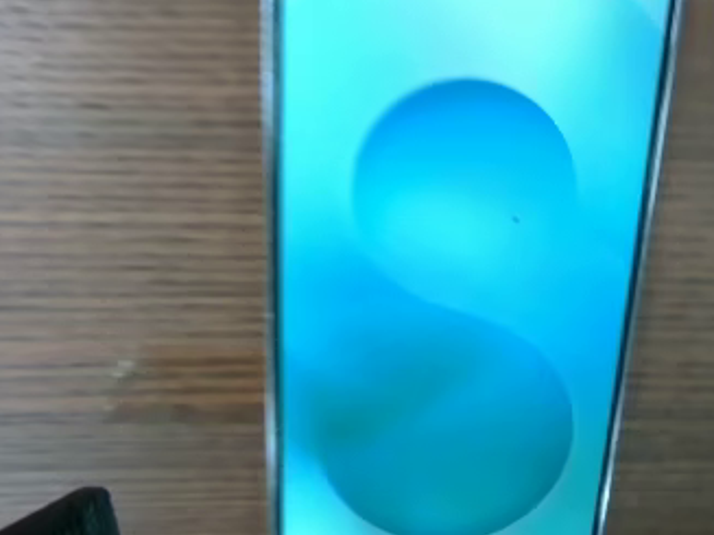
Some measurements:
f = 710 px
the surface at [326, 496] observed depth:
0.147 meters
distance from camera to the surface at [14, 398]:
0.152 meters
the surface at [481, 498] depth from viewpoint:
0.146 meters
